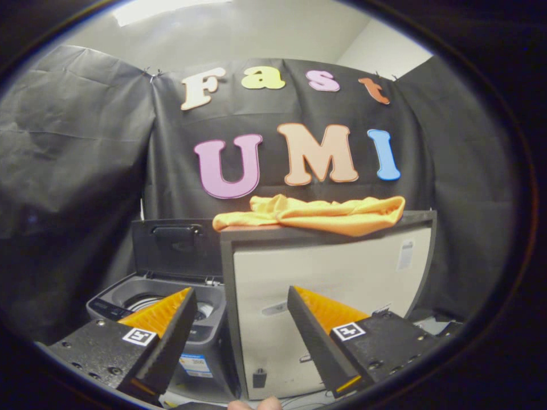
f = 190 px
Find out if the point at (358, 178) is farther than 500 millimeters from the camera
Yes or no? Yes
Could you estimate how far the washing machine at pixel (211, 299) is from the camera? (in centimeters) 43.7 centimeters
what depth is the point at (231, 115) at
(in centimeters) 73.6 centimeters
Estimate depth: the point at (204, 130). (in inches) 29.0 inches
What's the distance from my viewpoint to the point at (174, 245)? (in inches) 19.2 inches
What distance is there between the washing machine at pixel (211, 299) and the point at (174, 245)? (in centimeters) 21.4 centimeters
